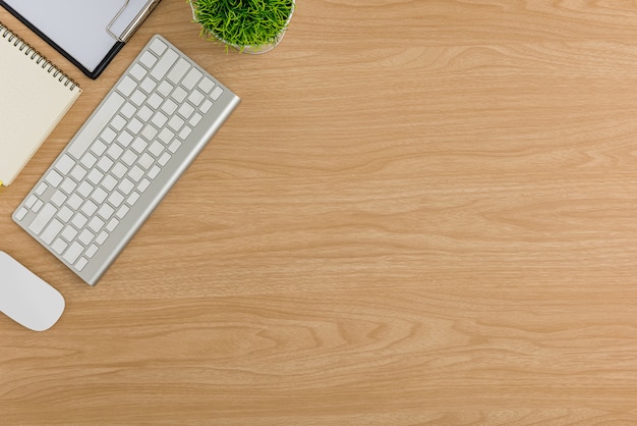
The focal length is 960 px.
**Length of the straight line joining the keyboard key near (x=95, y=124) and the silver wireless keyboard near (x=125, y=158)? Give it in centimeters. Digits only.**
5.4

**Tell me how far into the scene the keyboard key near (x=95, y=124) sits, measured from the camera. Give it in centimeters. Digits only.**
114.7

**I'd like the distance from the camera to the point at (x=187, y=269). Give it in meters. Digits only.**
1.166

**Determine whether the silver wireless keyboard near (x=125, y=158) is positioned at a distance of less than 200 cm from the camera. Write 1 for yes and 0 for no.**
1

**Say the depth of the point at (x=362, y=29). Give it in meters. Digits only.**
1.156

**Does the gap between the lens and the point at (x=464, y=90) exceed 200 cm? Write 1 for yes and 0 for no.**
0

